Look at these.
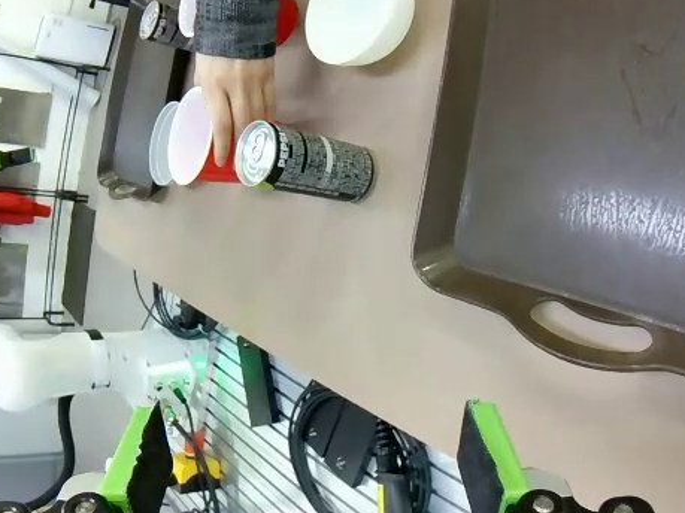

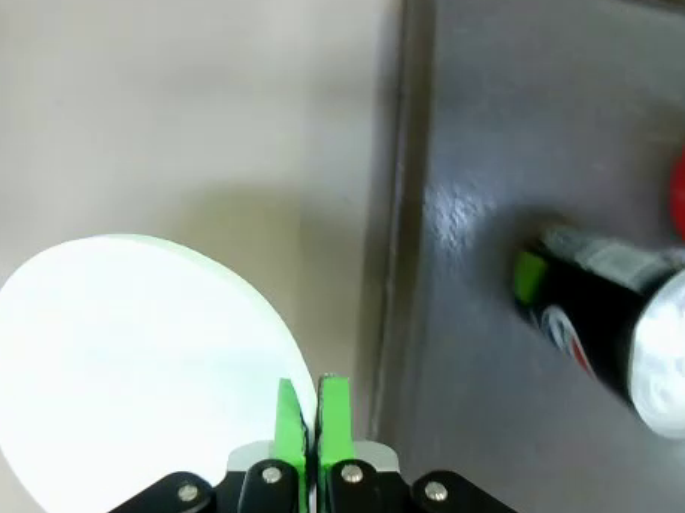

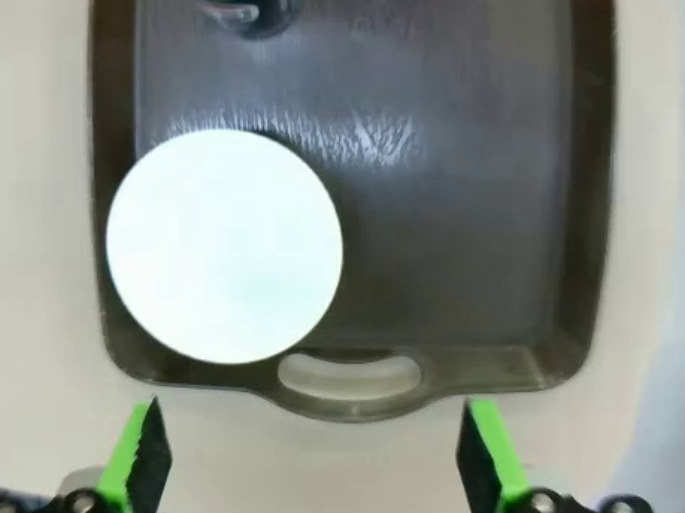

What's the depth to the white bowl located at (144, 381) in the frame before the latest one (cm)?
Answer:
Maybe 14.9 cm.
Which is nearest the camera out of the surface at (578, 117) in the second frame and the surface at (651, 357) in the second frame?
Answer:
The surface at (651, 357) in the second frame is closer.
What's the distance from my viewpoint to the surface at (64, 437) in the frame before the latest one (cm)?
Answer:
Its depth is about 15.0 cm.
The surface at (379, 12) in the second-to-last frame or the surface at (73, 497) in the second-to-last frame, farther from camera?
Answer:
That would be the surface at (379, 12) in the second-to-last frame.
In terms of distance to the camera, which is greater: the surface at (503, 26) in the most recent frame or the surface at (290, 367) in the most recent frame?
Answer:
I'd go with the surface at (290, 367) in the most recent frame.
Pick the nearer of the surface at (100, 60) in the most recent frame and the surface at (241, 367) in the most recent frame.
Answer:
The surface at (100, 60) in the most recent frame is nearer.
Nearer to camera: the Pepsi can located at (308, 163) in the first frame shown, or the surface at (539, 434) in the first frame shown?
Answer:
Closer: the surface at (539, 434) in the first frame shown
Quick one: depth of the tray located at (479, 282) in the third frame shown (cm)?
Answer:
It's roughly 31.2 cm from the lens.
